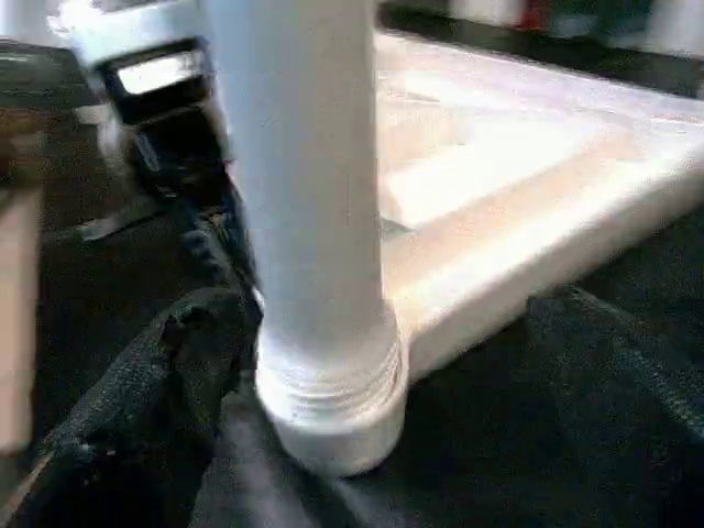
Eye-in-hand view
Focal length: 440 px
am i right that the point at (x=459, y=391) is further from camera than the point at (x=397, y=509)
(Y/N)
Y
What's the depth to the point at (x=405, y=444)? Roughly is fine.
Around 154 millimeters.
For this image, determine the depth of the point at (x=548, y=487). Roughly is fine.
I'd say 140 millimeters.
